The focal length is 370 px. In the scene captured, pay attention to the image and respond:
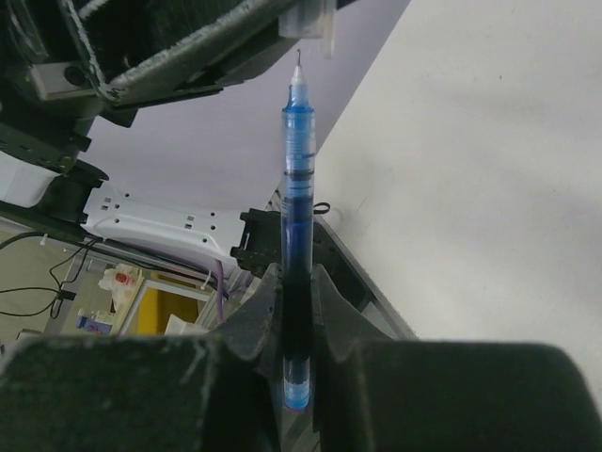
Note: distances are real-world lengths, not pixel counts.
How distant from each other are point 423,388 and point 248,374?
23mm

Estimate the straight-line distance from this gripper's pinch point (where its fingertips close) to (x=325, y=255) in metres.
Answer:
0.355

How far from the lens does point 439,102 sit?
46.8cm

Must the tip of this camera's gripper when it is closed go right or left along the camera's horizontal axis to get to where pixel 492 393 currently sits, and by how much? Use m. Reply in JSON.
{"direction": "right", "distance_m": 0.018}

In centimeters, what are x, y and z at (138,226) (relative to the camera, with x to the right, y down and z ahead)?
(-19.7, -0.2, 43.8)

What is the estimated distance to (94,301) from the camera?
2181 mm

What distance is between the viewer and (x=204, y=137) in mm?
704

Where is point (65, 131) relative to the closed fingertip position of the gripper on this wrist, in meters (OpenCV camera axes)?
(-0.144, -0.077, 0.073)

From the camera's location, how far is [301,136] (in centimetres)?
9.9

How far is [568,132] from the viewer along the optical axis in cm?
31.9

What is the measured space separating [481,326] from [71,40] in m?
0.344

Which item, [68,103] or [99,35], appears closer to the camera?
[99,35]

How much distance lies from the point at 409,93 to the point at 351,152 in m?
0.126

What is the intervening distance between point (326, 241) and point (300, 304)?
43.7cm

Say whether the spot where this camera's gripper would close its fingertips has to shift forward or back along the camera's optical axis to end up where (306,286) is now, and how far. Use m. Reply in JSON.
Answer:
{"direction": "back", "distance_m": 0.033}

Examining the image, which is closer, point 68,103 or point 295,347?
point 295,347

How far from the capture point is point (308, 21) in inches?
3.45

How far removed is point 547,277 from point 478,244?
0.233ft

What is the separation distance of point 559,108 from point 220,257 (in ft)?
1.268

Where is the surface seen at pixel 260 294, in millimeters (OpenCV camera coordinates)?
(-12, 19, 107)

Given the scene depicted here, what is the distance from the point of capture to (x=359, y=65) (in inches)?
28.45

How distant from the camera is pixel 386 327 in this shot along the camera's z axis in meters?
0.412

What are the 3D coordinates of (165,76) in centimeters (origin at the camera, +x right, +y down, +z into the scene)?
(-4.0, -4.4, 10.6)

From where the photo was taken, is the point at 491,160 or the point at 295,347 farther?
the point at 491,160

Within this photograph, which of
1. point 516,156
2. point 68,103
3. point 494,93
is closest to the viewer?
point 68,103

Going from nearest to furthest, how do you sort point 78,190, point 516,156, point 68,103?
1. point 68,103
2. point 516,156
3. point 78,190

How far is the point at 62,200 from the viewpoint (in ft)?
1.398
